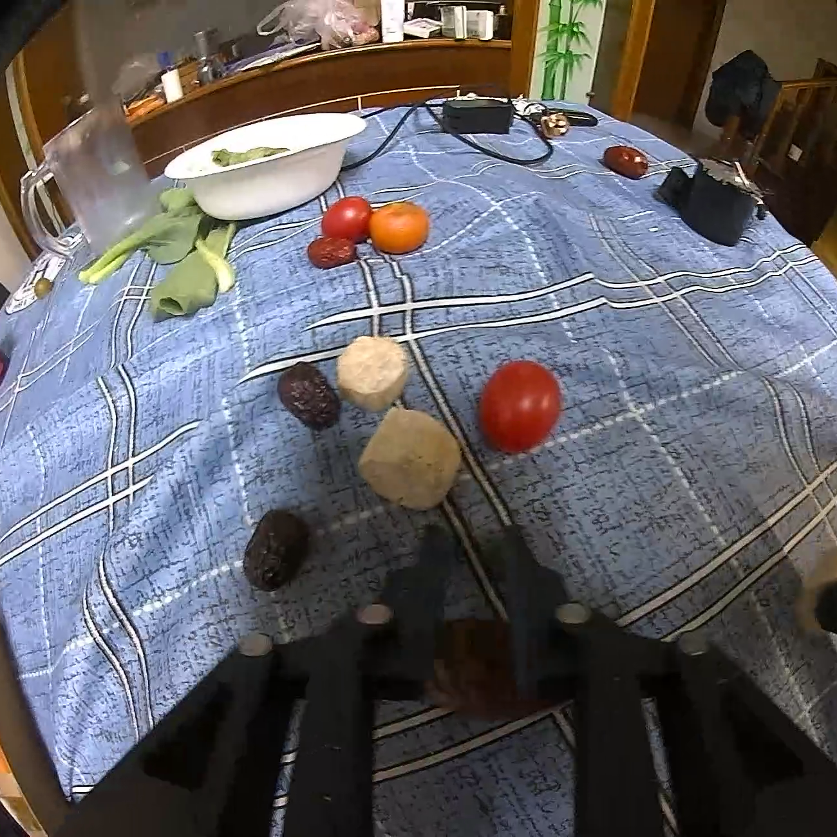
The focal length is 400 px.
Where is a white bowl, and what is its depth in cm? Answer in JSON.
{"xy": [270, 171], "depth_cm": 17.9}
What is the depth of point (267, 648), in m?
0.063
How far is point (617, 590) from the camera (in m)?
0.122
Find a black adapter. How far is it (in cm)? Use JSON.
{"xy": [479, 116], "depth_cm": 30.7}
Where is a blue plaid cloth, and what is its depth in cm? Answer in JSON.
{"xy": [669, 387], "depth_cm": 15.8}
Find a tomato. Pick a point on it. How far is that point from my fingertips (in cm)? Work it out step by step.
Where the fingertips would meet: at (473, 537), depth: about 13.1 cm
Tomato: at (519, 406), depth: about 13.0 cm
Ahead = object depth - fingertip depth = 13.0 - 13.1 = -0.1 cm
Right of the fingertips: about 1.5 cm
Down from the fingertips: about -4.4 cm
Total distance = sqrt(ahead^2 + right^2 + down^2) = sqrt((-0.1)^2 + 1.5^2 + (-4.4)^2) = 4.6 cm
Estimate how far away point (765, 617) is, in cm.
11.3
